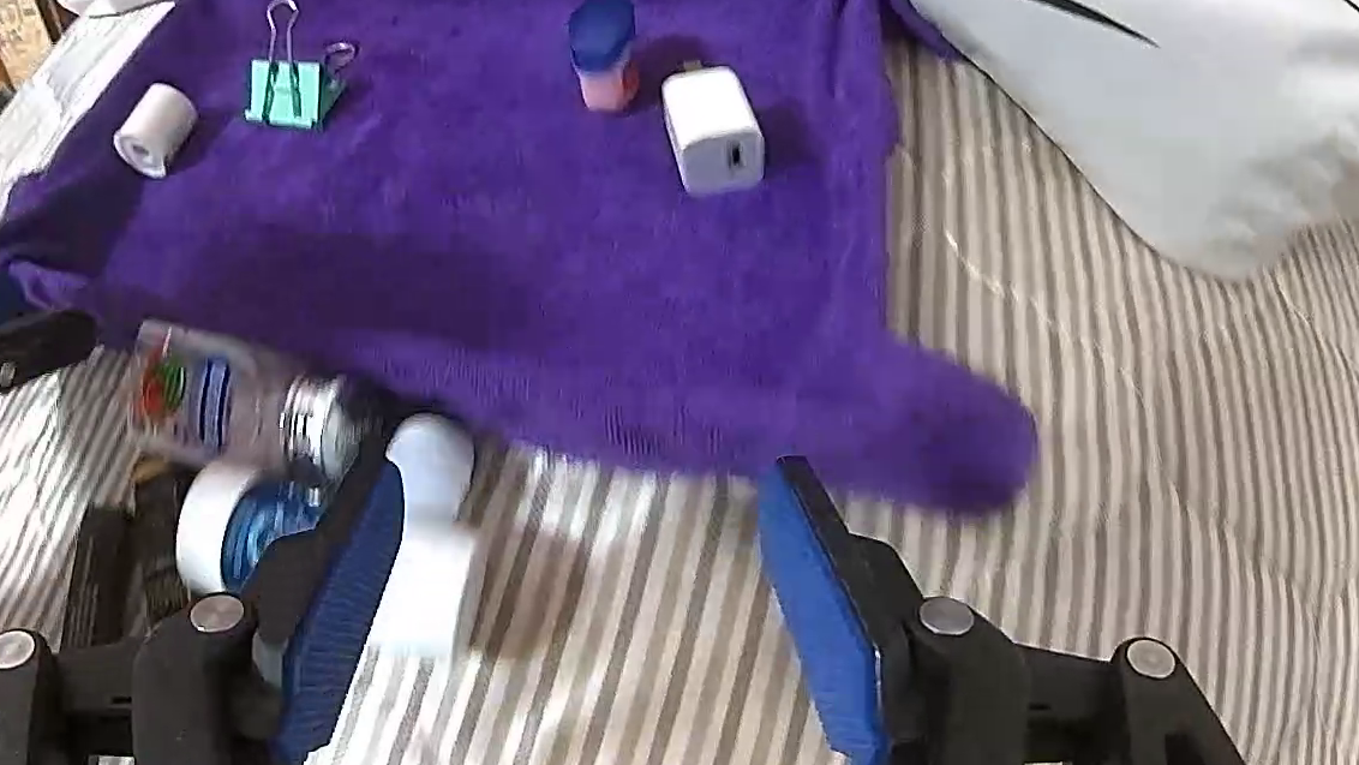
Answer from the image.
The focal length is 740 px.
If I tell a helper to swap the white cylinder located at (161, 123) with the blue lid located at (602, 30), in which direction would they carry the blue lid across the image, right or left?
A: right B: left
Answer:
B
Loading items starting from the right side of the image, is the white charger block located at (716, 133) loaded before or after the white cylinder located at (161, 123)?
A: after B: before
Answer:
B
